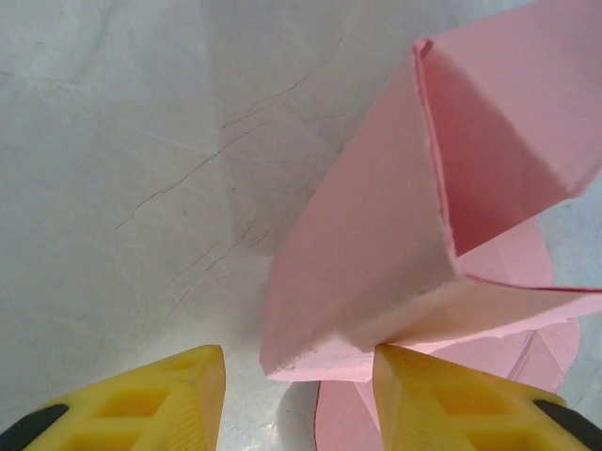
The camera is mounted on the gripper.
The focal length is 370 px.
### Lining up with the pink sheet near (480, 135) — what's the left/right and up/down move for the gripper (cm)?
Right 3cm and up 6cm.

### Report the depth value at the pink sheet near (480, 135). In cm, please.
7cm.

